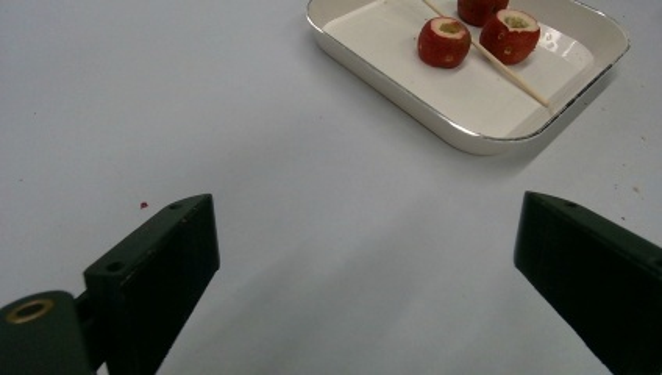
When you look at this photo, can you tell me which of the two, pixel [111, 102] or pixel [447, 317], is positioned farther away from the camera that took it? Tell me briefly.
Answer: Pixel [111, 102].
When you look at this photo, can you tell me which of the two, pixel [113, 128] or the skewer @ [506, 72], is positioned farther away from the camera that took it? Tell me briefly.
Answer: The skewer @ [506, 72].
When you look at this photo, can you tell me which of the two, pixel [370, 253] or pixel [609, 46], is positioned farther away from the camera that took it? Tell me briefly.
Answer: Pixel [609, 46].
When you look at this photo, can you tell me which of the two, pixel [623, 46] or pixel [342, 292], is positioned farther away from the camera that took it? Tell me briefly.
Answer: Pixel [623, 46].
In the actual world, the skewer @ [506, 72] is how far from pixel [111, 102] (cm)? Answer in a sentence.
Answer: It comes to 21.7 centimetres.
